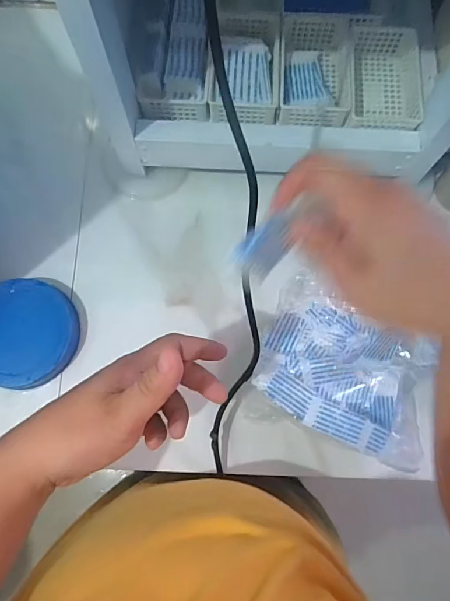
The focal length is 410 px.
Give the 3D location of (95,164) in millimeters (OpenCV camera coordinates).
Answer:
(-162, -170, 520)

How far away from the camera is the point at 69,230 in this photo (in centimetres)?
50.4

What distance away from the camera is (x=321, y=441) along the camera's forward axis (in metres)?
0.453

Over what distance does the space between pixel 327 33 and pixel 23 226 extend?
0.427 metres

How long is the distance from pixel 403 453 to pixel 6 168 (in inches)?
22.79

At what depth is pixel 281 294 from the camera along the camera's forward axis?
1.538 ft

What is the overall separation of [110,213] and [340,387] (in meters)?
0.335

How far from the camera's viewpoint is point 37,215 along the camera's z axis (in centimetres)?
51.4

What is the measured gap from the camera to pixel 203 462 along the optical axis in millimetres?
440

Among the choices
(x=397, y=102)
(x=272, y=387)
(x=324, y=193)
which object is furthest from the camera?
(x=397, y=102)

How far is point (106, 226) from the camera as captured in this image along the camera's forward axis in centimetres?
50.5

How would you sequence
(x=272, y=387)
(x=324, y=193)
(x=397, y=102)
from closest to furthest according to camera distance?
(x=324, y=193)
(x=272, y=387)
(x=397, y=102)

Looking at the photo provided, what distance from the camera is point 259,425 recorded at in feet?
1.469

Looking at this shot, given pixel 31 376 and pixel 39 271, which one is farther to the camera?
pixel 39 271

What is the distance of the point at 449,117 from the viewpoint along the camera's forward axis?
15.11 inches

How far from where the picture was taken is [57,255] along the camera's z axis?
496mm

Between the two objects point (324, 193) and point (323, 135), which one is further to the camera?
point (323, 135)

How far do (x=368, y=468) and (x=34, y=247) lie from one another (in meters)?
0.456

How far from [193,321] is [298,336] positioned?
0.124 m

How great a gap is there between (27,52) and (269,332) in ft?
1.572

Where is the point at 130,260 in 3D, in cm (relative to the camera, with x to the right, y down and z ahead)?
(-11.4, -4.8, 50.1)

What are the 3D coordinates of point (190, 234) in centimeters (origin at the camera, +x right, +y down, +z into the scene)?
(-4.3, -8.1, 50.9)

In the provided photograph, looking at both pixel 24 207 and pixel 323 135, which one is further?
pixel 24 207
